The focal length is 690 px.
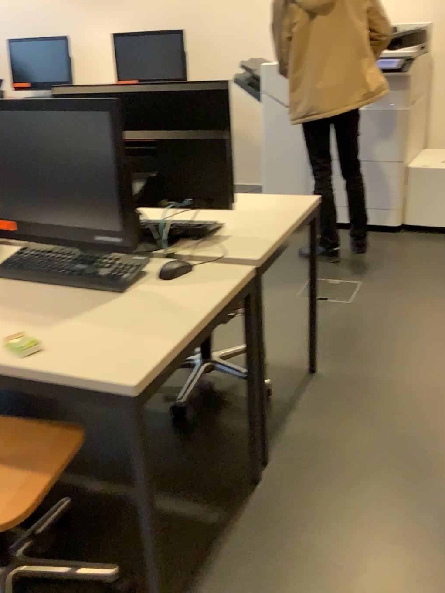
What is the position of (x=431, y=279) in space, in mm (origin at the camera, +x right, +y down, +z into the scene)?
(1109, -88, 3729)

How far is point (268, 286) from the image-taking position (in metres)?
3.78

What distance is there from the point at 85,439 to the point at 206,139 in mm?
1129

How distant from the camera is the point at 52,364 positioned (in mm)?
1494

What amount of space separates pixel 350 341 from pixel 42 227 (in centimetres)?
159

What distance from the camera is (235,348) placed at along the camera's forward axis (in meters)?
3.07

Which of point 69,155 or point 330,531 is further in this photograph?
point 330,531

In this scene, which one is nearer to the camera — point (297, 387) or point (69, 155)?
point (69, 155)

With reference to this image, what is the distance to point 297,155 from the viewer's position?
4.66m

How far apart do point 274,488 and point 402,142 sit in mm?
2773

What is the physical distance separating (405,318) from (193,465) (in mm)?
1441

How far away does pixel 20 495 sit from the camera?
1.58 m

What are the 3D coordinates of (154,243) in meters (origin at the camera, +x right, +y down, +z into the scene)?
(-0.21, -0.16, 2.14)

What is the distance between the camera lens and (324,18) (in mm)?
3473

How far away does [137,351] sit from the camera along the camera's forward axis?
151cm

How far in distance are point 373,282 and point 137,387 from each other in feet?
8.27

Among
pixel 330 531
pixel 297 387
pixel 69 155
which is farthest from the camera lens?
pixel 297 387

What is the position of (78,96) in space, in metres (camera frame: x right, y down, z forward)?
(-0.38, -0.52, 1.82)

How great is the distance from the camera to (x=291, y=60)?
144 inches

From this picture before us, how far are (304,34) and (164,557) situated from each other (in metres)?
2.66

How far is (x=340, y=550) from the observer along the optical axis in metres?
1.91

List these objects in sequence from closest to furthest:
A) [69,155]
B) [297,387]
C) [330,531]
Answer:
[69,155], [330,531], [297,387]
